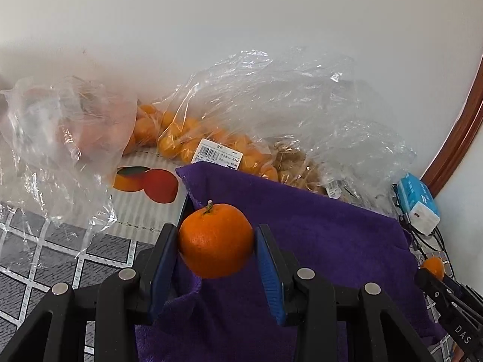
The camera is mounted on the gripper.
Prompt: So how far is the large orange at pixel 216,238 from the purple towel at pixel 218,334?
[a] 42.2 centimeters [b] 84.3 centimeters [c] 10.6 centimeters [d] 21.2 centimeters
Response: [c] 10.6 centimeters

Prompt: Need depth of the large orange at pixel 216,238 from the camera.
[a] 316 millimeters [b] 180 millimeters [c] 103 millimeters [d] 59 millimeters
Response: [c] 103 millimeters

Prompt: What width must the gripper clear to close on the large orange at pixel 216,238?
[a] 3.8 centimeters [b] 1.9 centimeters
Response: [a] 3.8 centimeters

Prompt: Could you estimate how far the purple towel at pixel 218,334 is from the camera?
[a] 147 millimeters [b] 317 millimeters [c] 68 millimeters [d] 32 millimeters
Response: [a] 147 millimeters

